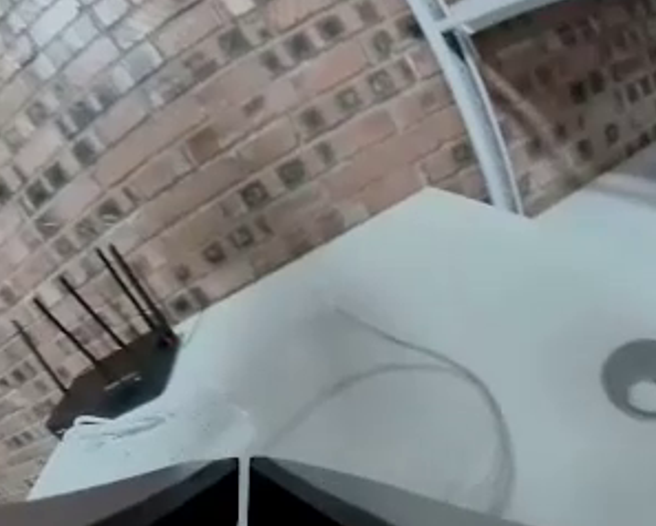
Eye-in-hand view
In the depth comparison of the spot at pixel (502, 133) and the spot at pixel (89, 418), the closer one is the spot at pixel (89, 418).
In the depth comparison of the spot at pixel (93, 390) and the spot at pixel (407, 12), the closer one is the spot at pixel (93, 390).
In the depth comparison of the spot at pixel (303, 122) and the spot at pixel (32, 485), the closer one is the spot at pixel (303, 122).
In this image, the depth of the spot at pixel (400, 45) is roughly 0.54 metres.
